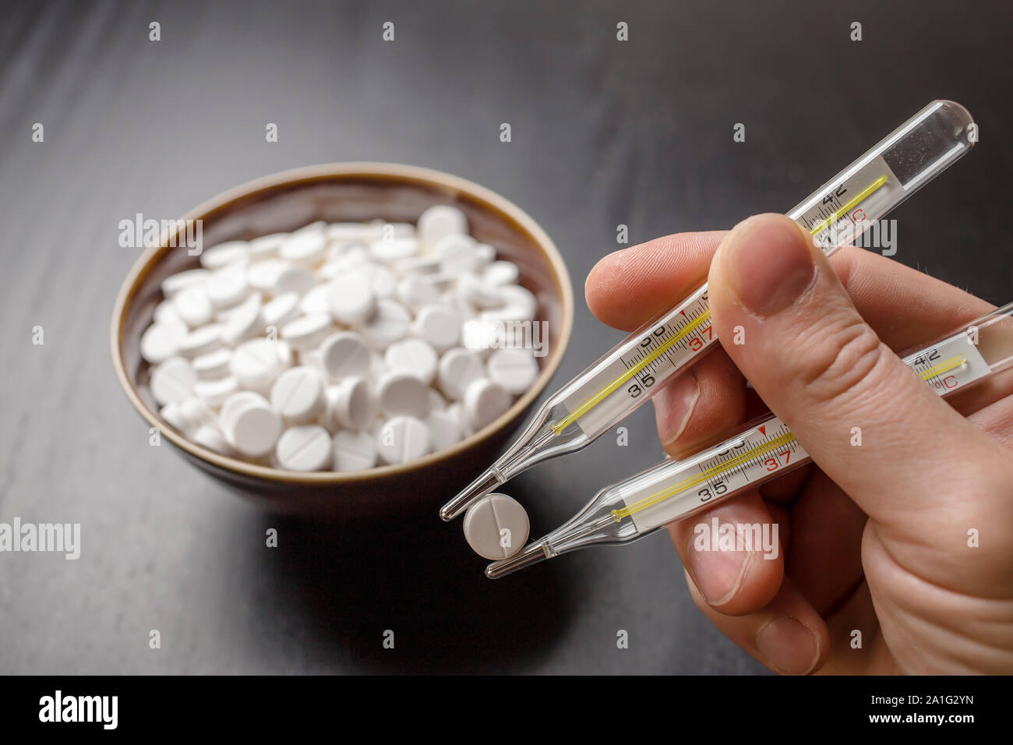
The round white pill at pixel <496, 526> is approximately 1.2 cm in width.
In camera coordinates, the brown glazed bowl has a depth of 32.7 cm.
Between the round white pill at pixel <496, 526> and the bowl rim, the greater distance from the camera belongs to the bowl rim.
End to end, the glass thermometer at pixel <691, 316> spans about 12.4 cm.
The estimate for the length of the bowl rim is 10.6 cm.
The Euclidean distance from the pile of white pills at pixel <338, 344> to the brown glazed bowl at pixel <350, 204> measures 5.4 cm.
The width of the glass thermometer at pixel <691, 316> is 1.0 cm.
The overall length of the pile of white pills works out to 8.8 cm.
